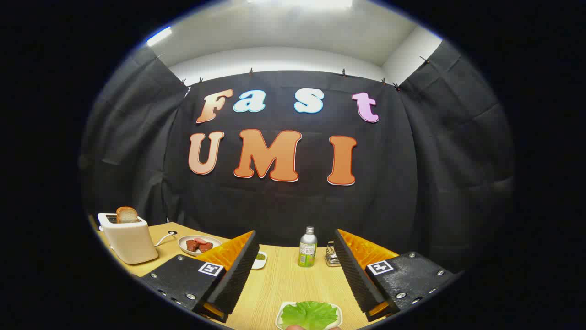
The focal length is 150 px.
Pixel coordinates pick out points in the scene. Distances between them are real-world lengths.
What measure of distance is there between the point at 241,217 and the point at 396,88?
169.7 centimetres

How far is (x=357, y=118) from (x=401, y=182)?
552mm

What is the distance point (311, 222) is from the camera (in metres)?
0.771

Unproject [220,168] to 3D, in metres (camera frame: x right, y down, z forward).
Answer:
(-0.480, -0.020, 0.860)

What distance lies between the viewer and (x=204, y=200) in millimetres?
851

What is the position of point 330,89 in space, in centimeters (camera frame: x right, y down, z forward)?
(24.6, -67.8, 92.1)

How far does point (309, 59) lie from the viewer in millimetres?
1078

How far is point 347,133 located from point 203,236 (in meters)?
1.029

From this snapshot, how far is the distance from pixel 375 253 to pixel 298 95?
1.073 meters

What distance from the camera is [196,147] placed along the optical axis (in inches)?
35.51

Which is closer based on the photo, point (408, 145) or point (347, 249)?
point (347, 249)

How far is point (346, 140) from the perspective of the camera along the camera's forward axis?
2.747 feet

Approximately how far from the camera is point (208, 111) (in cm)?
94.1

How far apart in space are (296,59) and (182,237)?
5.887ft

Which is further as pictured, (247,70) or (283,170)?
(247,70)

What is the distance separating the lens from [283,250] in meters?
0.598

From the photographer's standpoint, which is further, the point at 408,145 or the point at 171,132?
the point at 171,132

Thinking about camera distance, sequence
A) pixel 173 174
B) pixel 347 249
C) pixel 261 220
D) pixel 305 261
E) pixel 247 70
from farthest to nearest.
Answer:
pixel 247 70
pixel 173 174
pixel 261 220
pixel 305 261
pixel 347 249

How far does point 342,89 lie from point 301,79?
12.77 inches

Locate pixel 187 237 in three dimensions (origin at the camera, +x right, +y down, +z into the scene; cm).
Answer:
(-51.6, 35.9, 49.9)

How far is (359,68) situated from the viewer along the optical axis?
41.29 inches

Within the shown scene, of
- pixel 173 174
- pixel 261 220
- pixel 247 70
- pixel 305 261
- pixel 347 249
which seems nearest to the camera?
pixel 347 249

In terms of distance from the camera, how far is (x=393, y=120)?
85.6 centimetres
